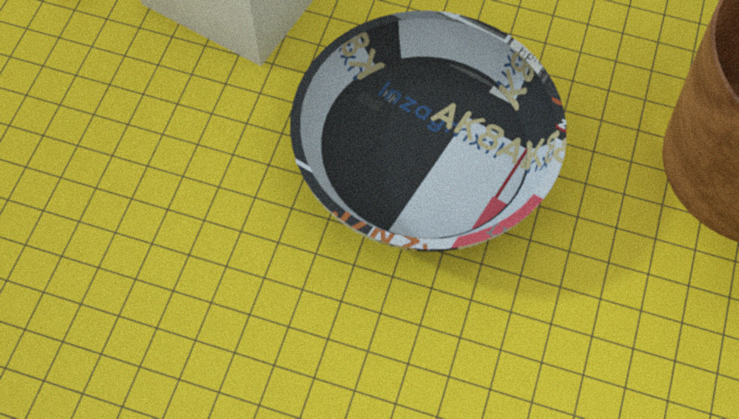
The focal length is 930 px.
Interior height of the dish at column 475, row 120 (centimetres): 1.7 centimetres
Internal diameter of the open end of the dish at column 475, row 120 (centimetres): 9.2 centimetres
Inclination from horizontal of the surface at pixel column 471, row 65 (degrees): 55 degrees
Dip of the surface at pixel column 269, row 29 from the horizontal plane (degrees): 90 degrees
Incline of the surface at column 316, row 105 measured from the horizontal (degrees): 63 degrees
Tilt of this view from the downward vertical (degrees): 26 degrees
